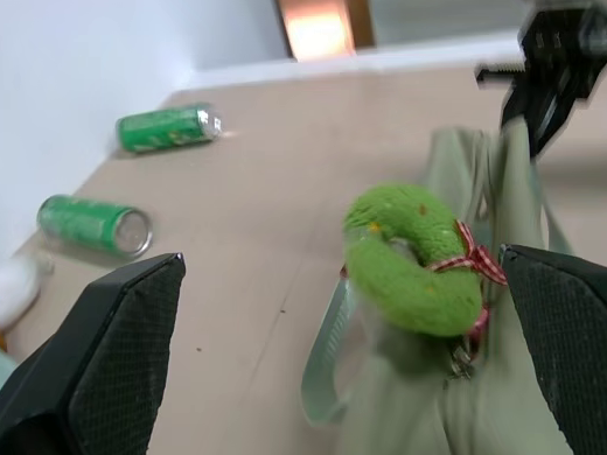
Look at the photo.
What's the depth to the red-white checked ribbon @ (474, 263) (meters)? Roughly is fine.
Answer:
Somewhere near 0.20 m.
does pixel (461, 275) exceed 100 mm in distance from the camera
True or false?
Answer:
true
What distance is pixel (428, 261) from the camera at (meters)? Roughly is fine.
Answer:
It's about 0.20 m away.
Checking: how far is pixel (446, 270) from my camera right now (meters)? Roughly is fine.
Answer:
Its depth is about 0.19 m.
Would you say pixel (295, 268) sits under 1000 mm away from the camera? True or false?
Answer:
true
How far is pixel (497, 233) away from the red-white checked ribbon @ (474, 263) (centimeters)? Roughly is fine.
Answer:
About 5 cm, straight-line.
